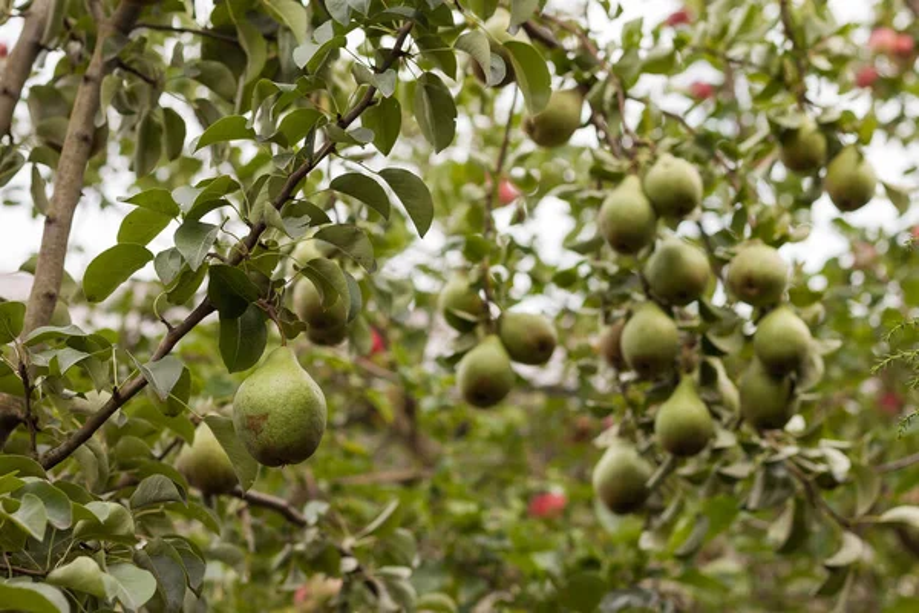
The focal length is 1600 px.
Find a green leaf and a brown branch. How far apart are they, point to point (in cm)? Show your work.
Green leaf: at (435, 111), depth ≈ 129.6 cm
Brown branch: at (204, 304), depth ≈ 115.0 cm
Gap in the image plane ≈ 22.6 cm
Depth gap = 129.6 − 115.0 = 14.6 cm
Straight-line distance = √(gap in the image plane² + depth gap²) = √(22.6² + 14.6²) = 26.9 cm
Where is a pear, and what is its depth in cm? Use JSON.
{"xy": [279, 411], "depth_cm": 117.7}
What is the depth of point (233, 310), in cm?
116.8
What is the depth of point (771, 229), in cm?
161.2
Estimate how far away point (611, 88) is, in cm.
164.0
